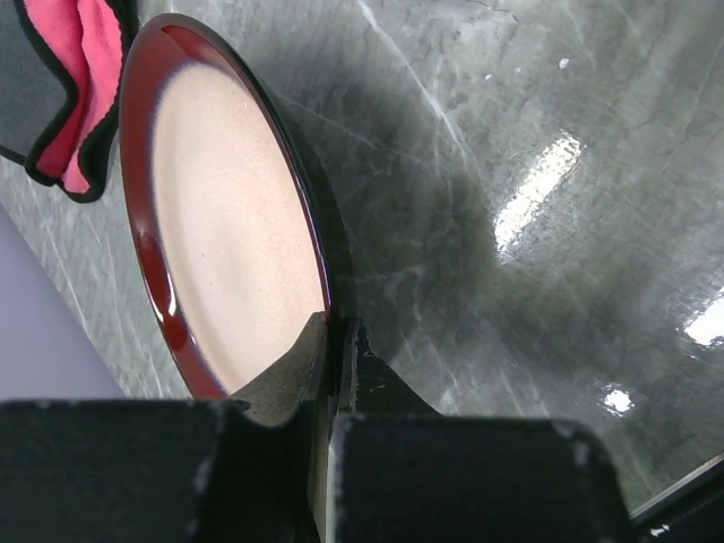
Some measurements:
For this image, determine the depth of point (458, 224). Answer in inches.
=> Approximately 7.1 inches
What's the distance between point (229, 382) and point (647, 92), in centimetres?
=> Approximately 22.2 centimetres
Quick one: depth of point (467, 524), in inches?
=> Approximately 1.1 inches
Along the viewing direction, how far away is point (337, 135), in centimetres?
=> Approximately 20.7 centimetres
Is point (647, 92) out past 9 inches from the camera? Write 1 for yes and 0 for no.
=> 0
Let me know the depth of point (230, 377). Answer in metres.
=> Approximately 0.236 metres
